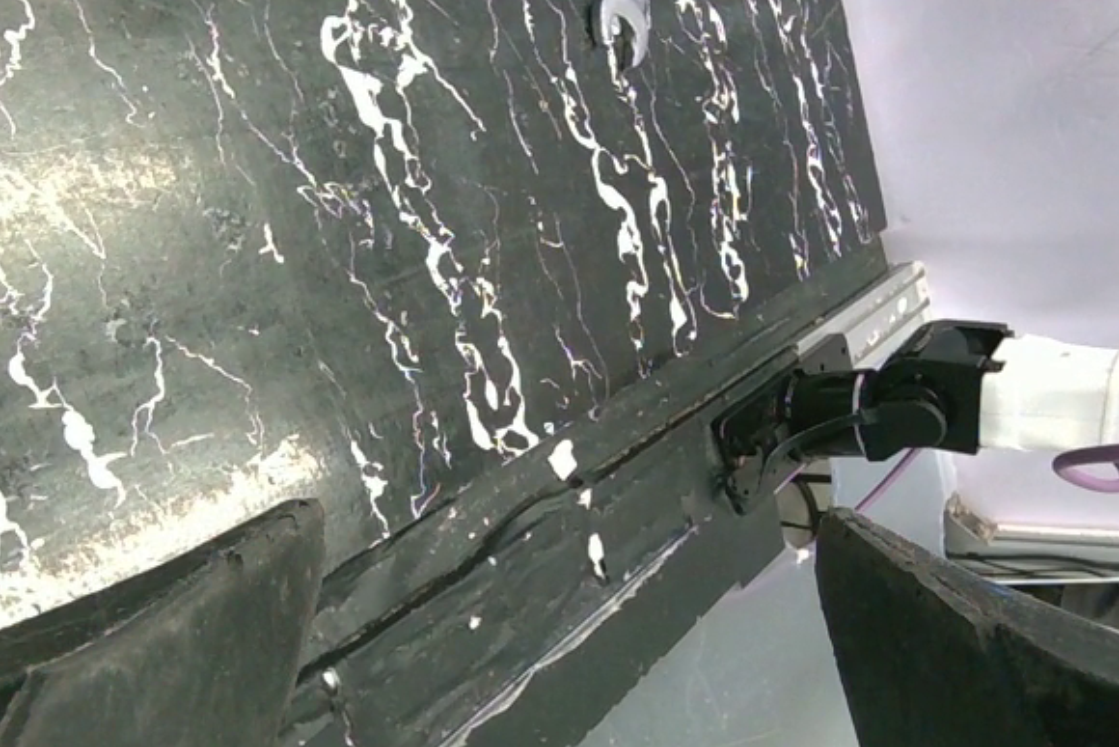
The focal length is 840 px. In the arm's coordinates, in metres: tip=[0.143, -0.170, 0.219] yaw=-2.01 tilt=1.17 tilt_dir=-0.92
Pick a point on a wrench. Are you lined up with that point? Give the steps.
Wrench: at (626, 2)
Going straight down, the gripper lands at: (126, 496)
Error right in the picture ≈ 0.258 m
Error up in the picture ≈ 0.287 m
Picture right, in the arm's axes = (cos(yaw), sin(yaw)) = (cos(-2.01), sin(-2.01)) = (-0.425, -0.905)
Picture up, in the arm's axes = (-sin(yaw), cos(yaw)) = (0.905, -0.425)
Move = error right * picture right + error up * picture up = 0.258 * (-0.425, -0.905) + 0.287 * (0.905, -0.425) = (0.150, -0.355) m
New position = tip + move = (0.143, -0.170) + (0.150, -0.355) = (0.293, -0.525) m
Length of the move = sqrt(0.150^2 + (-0.355)^2) = 0.385 m
Lined up (within 0.02 m)? 0.385 >= 0.02, so no
